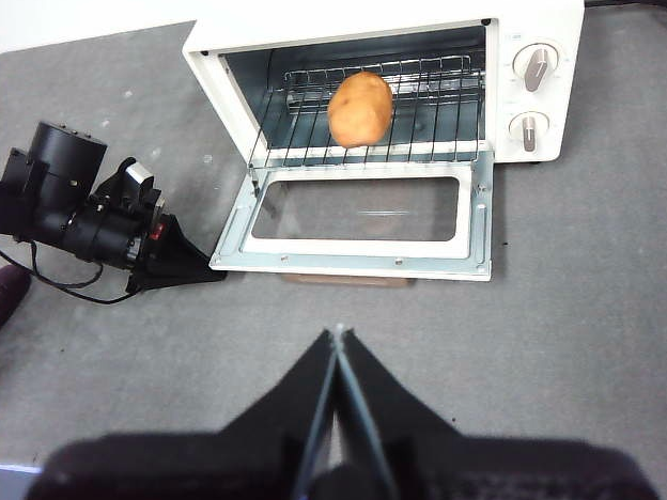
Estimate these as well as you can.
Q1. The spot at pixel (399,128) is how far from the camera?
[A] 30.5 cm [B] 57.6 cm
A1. [B]

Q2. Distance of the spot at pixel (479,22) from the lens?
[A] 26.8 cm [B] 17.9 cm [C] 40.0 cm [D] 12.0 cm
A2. [C]

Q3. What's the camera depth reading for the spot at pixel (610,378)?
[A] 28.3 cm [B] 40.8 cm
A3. [B]

